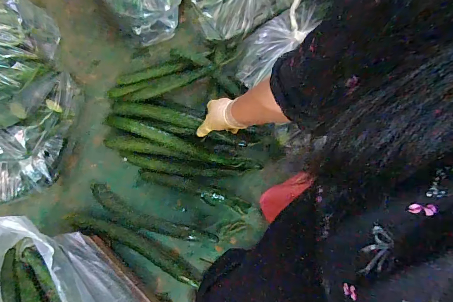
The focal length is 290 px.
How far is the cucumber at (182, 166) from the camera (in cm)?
72.8
